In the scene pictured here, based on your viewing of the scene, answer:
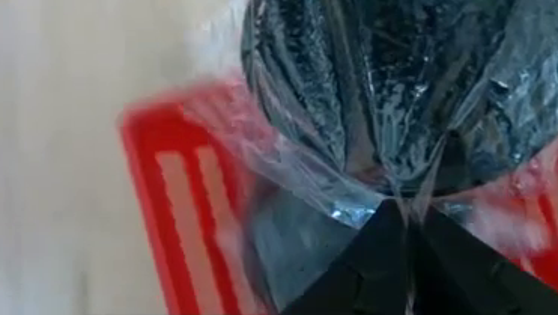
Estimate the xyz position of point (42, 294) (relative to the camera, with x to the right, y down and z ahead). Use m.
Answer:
(-0.117, 0.068, 0.268)

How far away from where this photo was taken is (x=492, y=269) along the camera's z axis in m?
0.068

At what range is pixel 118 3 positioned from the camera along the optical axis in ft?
0.821

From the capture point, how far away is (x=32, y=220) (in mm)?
268

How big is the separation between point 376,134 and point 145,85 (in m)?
0.165

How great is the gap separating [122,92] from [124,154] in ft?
0.099

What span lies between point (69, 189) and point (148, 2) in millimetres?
101

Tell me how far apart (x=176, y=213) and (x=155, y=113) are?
0.127 ft

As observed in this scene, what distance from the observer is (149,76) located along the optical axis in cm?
24.7

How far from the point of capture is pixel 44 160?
0.265 m

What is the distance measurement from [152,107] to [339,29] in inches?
3.60

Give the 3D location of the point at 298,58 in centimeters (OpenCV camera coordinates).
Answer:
(0.5, -2.5, 12.0)

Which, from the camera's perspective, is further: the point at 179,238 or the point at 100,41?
the point at 100,41

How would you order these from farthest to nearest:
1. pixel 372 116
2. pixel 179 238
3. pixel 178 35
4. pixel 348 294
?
1. pixel 178 35
2. pixel 179 238
3. pixel 372 116
4. pixel 348 294

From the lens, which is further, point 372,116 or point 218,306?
point 218,306

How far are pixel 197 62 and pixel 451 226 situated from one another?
0.179 meters

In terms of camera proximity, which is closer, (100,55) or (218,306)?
(218,306)

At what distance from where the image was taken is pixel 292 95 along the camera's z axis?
0.122m

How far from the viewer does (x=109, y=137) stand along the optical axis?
254 mm

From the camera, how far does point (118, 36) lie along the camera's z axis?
0.823 feet

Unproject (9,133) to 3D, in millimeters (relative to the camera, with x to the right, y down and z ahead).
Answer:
(-135, -13, 270)

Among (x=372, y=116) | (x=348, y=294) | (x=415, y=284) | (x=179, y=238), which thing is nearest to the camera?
(x=348, y=294)

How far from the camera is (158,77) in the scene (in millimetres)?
246
